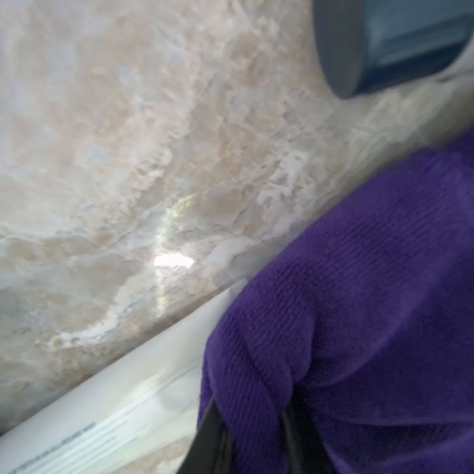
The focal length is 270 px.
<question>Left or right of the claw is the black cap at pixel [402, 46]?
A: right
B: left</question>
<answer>A</answer>
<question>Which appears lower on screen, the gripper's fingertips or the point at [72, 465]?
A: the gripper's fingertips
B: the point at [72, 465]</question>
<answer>B</answer>
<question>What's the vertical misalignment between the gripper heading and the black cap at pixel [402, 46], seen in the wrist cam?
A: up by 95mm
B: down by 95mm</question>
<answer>A</answer>
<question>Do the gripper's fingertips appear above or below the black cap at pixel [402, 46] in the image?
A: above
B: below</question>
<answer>B</answer>
